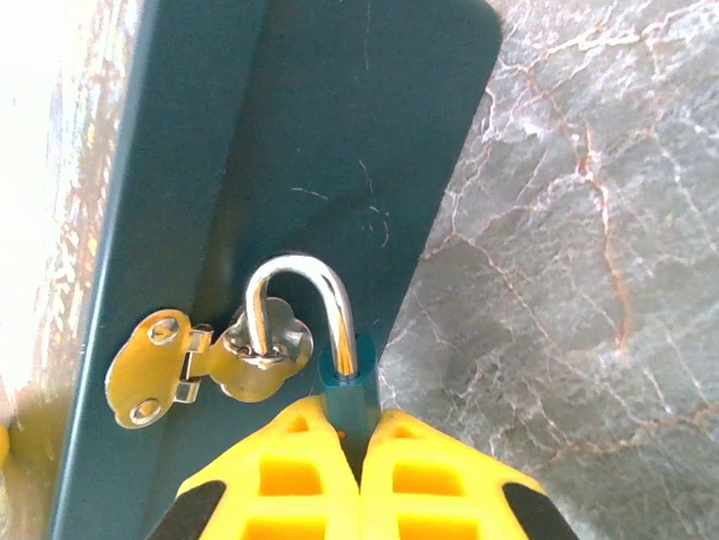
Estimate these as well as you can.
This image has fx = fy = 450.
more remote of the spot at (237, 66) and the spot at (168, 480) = the spot at (168, 480)
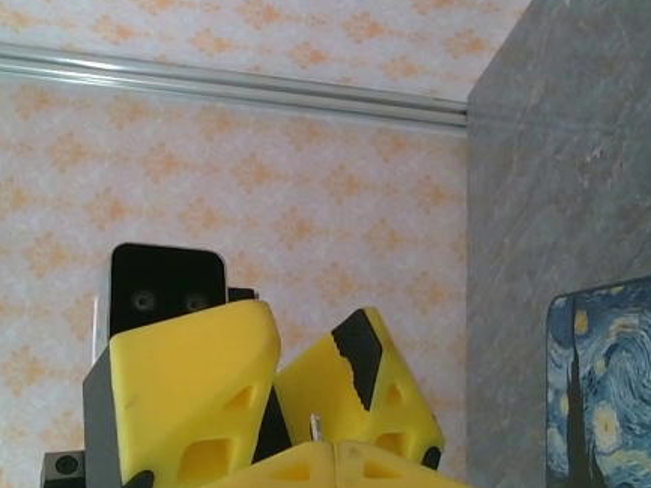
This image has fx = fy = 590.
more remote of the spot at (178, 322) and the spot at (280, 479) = the spot at (178, 322)
